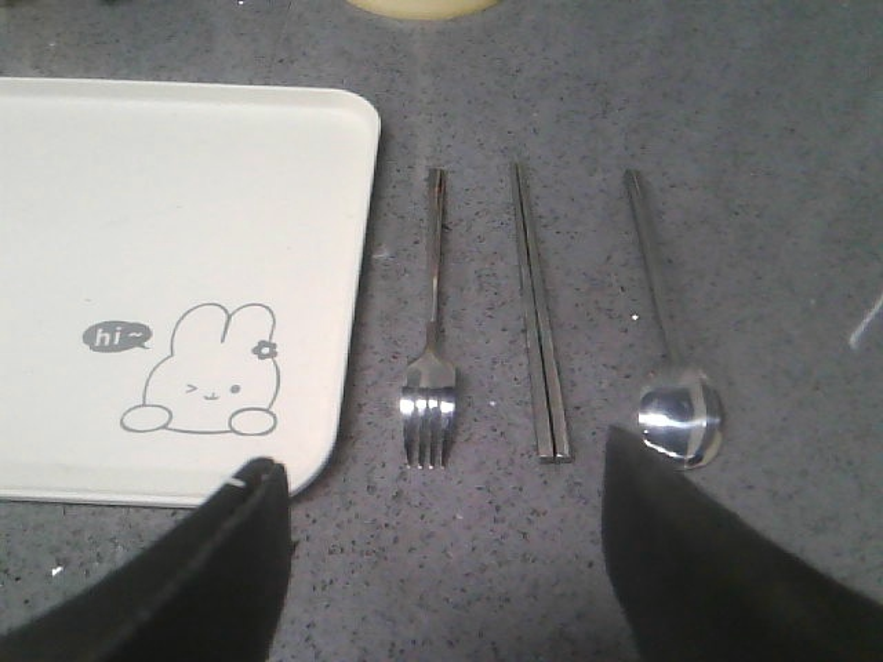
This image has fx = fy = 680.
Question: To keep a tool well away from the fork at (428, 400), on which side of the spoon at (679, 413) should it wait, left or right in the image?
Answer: right

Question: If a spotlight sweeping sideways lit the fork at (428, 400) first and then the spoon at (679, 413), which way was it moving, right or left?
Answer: right

